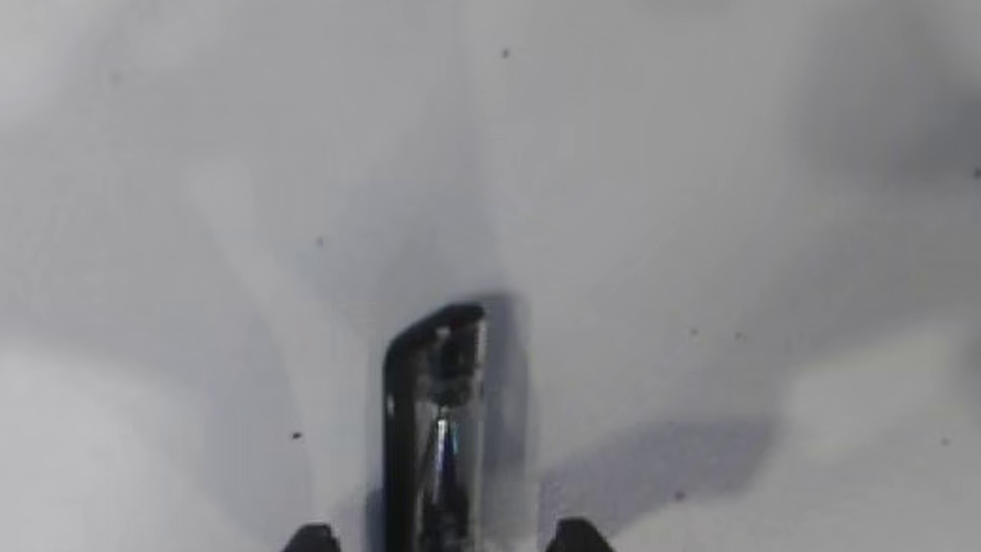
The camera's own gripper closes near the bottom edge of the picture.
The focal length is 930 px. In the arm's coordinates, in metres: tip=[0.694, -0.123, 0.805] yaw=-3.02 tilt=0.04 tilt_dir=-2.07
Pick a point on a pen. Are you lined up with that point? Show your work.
Pen: pixel (437, 358)
Spot straight below the gripper: (438, 544)
Gap right in the image ≈ 0.000 m
Gap up in the image ≈ 0.025 m
Image right, in the arm's axes = (cos(yaw), sin(yaw)) = (cos(-3.02), sin(-3.02)) = (-0.993, -0.121)
Image up, in the arm's axes = (-sin(yaw), cos(yaw)) = (0.121, -0.993)
Move = gap right × image right + gap up × image up = 0.000 × (-0.993, -0.121) + 0.025 × (0.121, -0.993) = (0.003, -0.025) m
Target = tip + move = (0.694, -0.123) + (0.003, -0.025) = (0.697, -0.148) m
Length of the move = √(0.003² + (-0.025)²) = 0.025 m
Lined up (within 0.02 m)? 0.025 ≥ 0.02, so no
